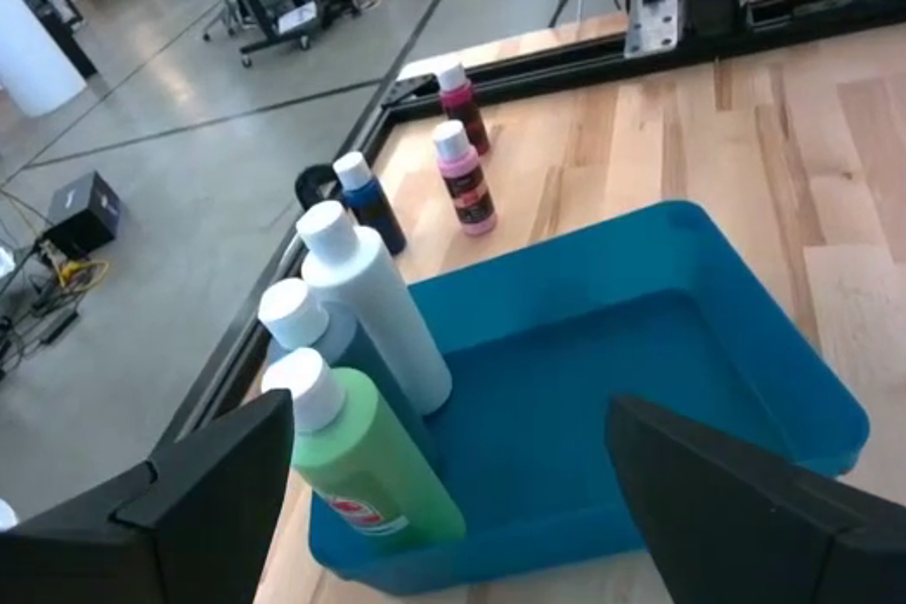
Reading the photo left to right like a line of English text, do you come to the tray near x=627, y=308 before or after the photo's centre? -> After
Should the photographer's focus distance for the pink bottle near x=458, y=158 be set farther or nearer compared with that for the green bottle near x=357, y=459? -> Farther
